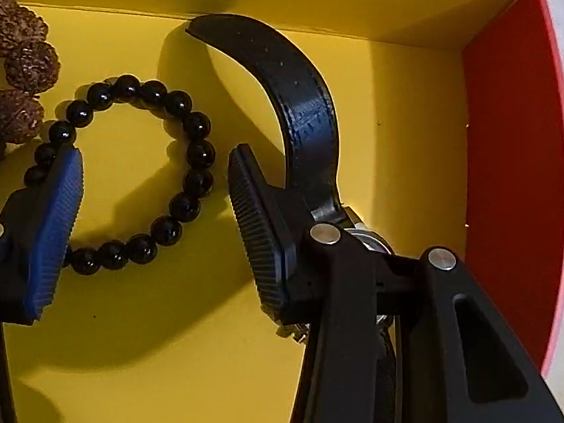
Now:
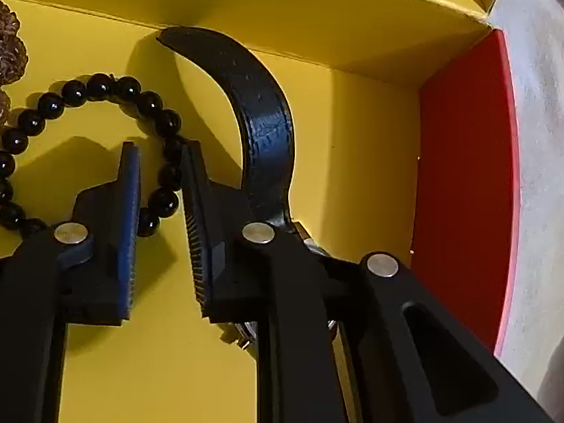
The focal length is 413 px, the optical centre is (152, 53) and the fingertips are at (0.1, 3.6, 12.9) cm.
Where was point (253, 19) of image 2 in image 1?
out of view
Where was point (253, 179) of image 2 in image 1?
[297, 169]
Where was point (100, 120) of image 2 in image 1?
[128, 125]
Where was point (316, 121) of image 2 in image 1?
[358, 97]
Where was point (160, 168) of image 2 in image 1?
[186, 173]
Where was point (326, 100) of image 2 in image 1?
[367, 74]
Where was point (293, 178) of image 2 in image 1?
[340, 162]
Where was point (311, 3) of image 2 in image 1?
out of view
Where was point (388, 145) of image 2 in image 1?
[434, 115]
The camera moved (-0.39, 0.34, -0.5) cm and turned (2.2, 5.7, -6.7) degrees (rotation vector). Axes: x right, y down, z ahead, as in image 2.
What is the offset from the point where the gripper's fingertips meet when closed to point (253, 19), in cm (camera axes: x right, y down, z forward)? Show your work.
In image 1: out of view, so can't triangulate
Estimated depth ≈ 14.6 cm
Right of the camera = (x − centre x) × depth / focal length = (253 − 152) × 14.6 / 413 = 3.6 cm
Down from the camera = (y − centre y) × depth / focal length = (19 − 53) × 14.6 / 413 = -1.2 cm
From the fingertips = (right, down, depth) − fingertips = (3.6, -1.2, 14.6) − (0.1, 3.6, 12.9) = (3.5, -4.8, 1.7) cm
Between the fingers? no
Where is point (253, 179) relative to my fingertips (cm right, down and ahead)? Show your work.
In image 1: (297, 169)
Lens distortion: too large to triangulate
Estimated depth ≈ 11.3 cm
Right of the camera ≈ 2.9 cm
Down from the camera ≈ 3.7 cm
From the fingertips = (right, down, depth) − fingertips = (2.9, 3.7, 11.3) − (0.1, 3.6, 12.9) = (2.8, 0.1, -1.6) cm
Between the fingers? maybe
